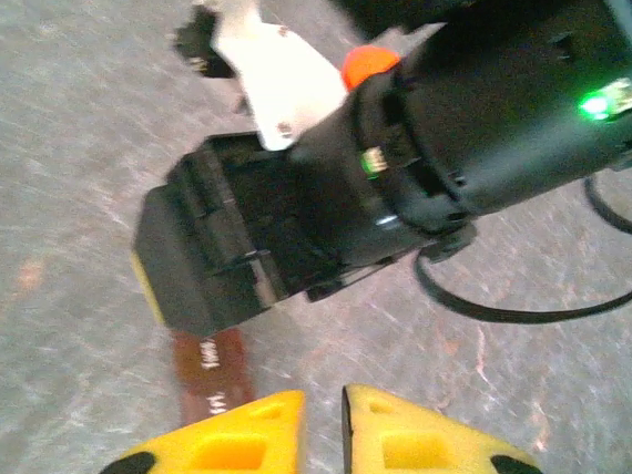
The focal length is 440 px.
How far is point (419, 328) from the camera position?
320 mm

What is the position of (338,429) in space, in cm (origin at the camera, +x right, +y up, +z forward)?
(1.4, -12.2, 27.3)

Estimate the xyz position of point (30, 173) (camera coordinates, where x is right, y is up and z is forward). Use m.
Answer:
(-0.192, 0.043, 0.293)

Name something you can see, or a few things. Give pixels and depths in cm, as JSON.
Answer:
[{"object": "strip", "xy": [206, 373], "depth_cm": 24.5}]

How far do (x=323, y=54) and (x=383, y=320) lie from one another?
0.265 meters

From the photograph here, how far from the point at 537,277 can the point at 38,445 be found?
0.377 meters

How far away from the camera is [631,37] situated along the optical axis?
0.085 metres

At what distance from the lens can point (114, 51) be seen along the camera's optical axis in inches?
14.09

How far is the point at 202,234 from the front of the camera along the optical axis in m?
0.156

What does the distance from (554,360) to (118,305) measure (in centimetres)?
32.6

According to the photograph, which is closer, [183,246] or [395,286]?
[183,246]

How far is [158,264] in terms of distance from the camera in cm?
17.3

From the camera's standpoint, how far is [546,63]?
95mm

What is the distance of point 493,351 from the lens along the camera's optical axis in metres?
0.329

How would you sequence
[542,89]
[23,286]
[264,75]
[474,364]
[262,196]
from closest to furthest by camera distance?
1. [542,89]
2. [262,196]
3. [264,75]
4. [23,286]
5. [474,364]

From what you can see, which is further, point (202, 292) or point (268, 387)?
point (268, 387)

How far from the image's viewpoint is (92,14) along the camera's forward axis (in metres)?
0.369

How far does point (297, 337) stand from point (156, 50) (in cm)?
26.8
